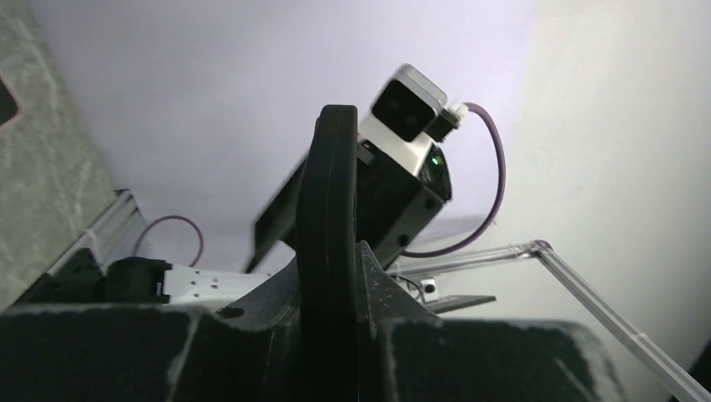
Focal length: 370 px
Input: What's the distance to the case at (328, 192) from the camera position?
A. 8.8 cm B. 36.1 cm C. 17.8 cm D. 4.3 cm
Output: A.
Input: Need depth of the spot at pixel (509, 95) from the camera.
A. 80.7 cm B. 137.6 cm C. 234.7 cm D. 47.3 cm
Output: A.
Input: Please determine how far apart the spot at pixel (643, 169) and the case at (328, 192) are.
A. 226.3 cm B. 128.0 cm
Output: B.
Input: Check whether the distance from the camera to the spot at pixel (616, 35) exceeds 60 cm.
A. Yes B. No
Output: A.
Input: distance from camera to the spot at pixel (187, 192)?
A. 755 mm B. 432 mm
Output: A.
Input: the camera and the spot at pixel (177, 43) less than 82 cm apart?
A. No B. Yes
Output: B.
